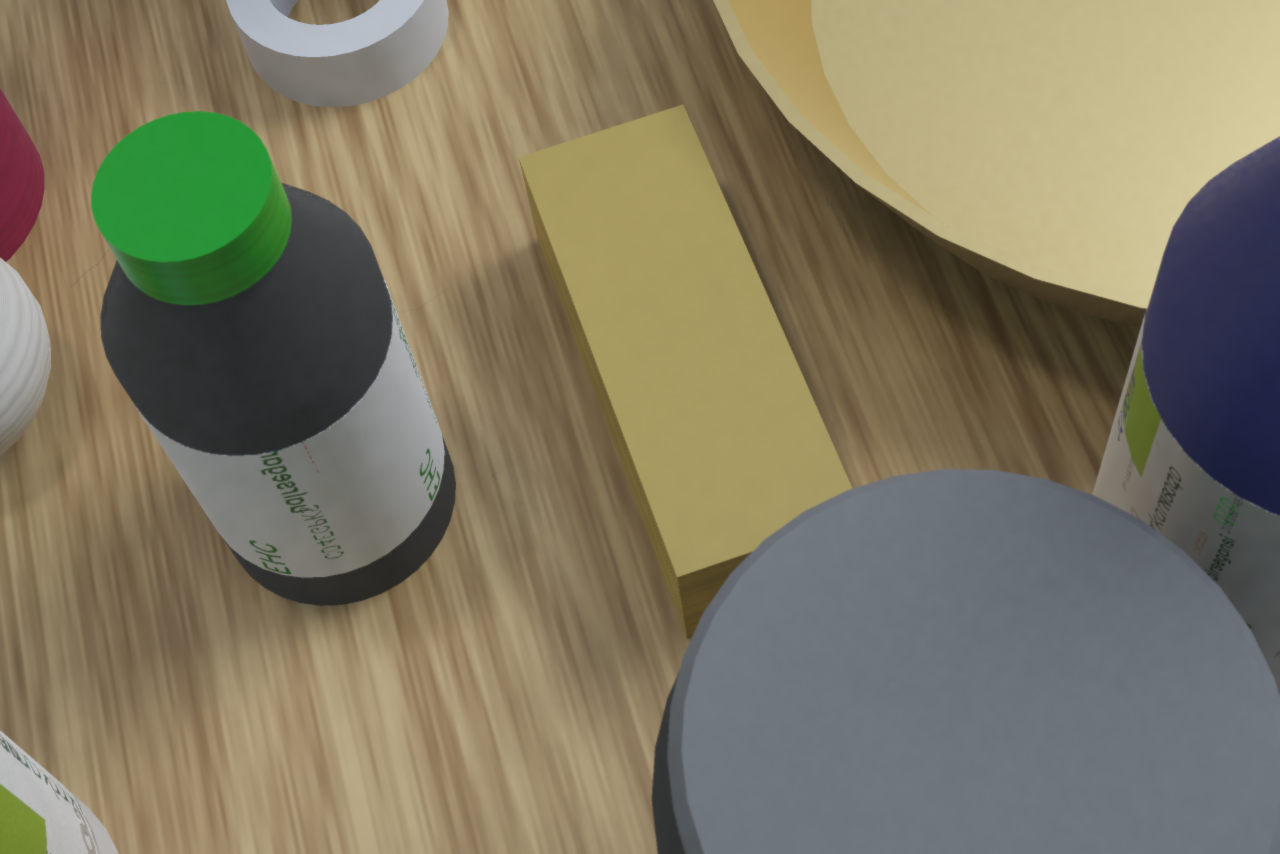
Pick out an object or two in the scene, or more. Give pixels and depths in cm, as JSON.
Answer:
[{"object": "block", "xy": [680, 348], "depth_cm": 38.1}]

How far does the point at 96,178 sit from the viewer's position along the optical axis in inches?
12.12

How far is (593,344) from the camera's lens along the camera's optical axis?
0.383 m

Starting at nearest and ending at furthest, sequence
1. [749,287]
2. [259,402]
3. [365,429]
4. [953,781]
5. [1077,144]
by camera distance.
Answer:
[953,781], [259,402], [365,429], [749,287], [1077,144]

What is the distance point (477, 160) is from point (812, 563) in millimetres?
217

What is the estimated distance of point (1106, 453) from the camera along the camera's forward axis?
1.073ft

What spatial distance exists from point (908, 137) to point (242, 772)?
8.09 inches

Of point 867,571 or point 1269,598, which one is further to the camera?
point 1269,598

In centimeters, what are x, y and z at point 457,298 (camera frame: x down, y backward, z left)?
(-2.9, -42.9, 4.2)

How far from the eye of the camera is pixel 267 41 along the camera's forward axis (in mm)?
445

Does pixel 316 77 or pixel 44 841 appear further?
pixel 316 77

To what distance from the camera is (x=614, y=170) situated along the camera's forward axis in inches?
15.88

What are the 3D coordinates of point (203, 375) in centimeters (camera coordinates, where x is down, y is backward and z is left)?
(-0.9, -31.9, 7.4)

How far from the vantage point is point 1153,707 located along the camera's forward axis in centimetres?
24.3

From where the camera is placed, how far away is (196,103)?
46.3cm

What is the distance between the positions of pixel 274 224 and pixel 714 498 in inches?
4.12

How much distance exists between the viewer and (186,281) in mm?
304

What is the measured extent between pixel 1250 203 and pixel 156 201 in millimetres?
169
